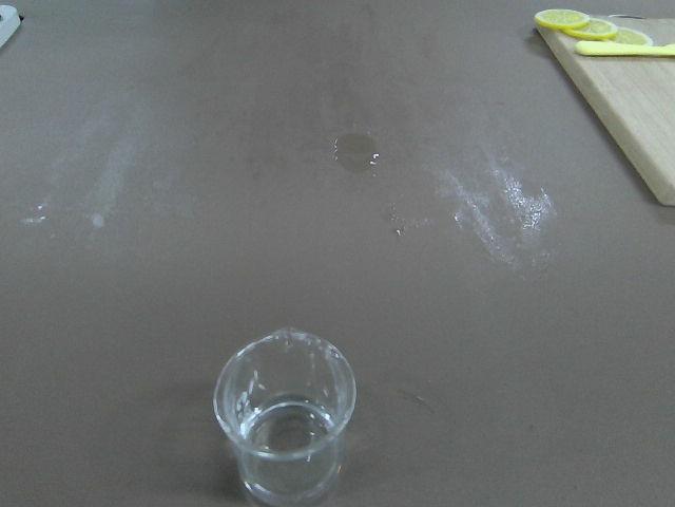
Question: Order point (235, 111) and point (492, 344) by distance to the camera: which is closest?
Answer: Point (492, 344)

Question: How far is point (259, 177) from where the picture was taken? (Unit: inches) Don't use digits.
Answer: Fourteen inches

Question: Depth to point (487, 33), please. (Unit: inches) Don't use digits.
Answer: Twenty-two inches

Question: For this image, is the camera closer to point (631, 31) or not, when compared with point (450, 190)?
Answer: No

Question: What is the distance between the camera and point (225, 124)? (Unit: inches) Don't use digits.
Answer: Sixteen inches

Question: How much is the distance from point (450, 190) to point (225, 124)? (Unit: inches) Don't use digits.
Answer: Eight inches

